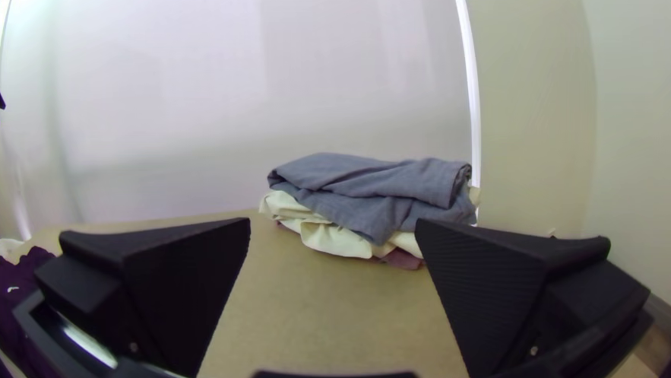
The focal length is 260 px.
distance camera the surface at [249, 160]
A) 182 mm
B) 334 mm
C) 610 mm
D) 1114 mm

C) 610 mm

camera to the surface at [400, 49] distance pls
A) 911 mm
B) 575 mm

B) 575 mm

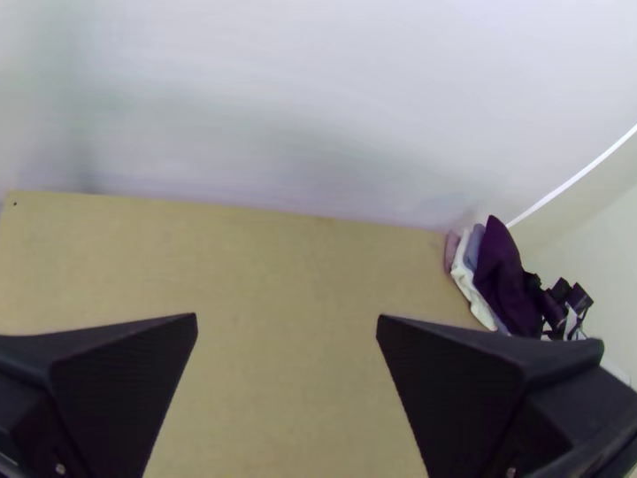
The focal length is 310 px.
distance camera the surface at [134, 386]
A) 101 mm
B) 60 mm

B) 60 mm

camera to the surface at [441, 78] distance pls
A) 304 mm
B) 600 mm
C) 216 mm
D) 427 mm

D) 427 mm

